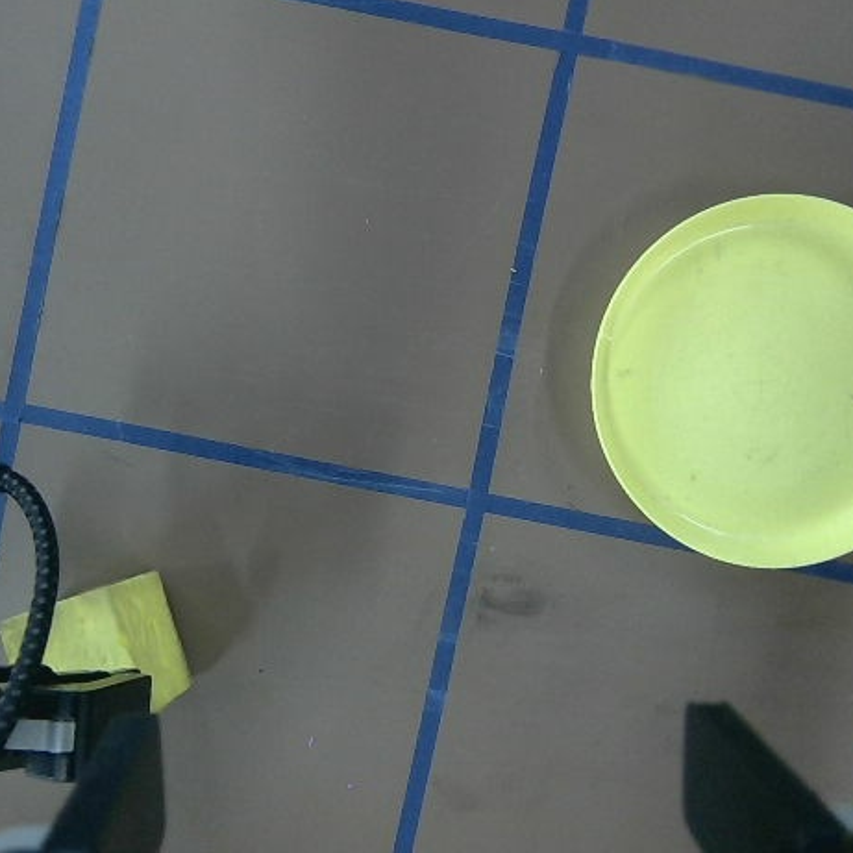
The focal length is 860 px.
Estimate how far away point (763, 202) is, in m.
0.423
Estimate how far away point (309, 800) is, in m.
0.450
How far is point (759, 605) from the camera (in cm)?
44.5
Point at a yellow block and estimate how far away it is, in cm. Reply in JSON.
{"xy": [115, 626], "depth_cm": 38.4}
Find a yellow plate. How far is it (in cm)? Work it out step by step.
Location: (765, 380)
Opposite edges: (766, 197), (766, 567)
Size in pixels = 567 - 197 = 370 px
True size ≈ 18.5 cm
Depth = focal length × true size / size in pixels = 860 × 18.5 / 370 = 43.0 cm
